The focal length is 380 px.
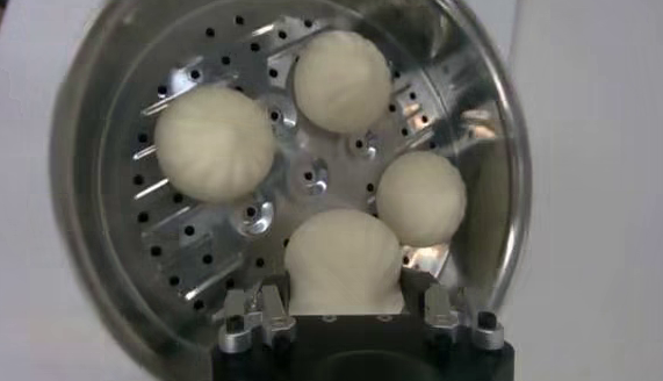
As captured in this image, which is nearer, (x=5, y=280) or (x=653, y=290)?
(x=5, y=280)

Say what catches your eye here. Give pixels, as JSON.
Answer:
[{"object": "baozi", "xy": [343, 261]}]

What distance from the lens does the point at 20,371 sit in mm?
339

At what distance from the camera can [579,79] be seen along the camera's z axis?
50.6cm

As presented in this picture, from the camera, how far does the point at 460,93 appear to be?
0.309 m

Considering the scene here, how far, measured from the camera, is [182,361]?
210 mm

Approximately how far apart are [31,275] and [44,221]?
0.166ft

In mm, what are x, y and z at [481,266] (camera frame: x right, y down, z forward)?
(112, 57, 284)

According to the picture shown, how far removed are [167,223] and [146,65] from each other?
10.7cm

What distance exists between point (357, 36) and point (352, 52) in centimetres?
1.8

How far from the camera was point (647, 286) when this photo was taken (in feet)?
1.623

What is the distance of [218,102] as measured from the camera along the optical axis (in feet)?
0.775

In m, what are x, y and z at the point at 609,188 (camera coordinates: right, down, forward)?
(0.365, -0.002, 0.499)

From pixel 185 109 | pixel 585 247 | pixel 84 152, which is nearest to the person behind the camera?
pixel 84 152

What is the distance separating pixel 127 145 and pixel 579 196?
510mm

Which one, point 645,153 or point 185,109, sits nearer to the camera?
point 185,109

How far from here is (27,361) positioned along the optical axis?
341mm

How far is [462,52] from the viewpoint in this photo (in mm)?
289
